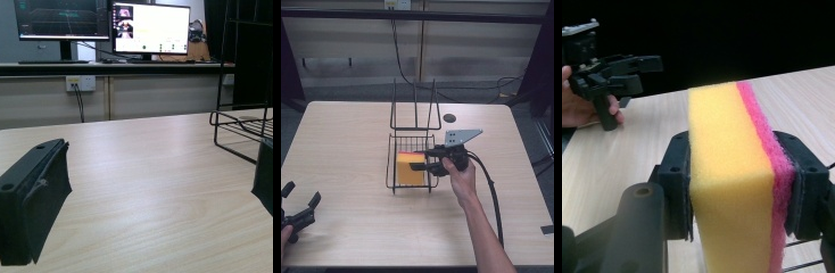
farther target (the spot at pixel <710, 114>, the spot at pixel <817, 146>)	the spot at pixel <817, 146>
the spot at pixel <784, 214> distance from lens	7.5 centimetres
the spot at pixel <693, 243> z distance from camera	22.7 centimetres
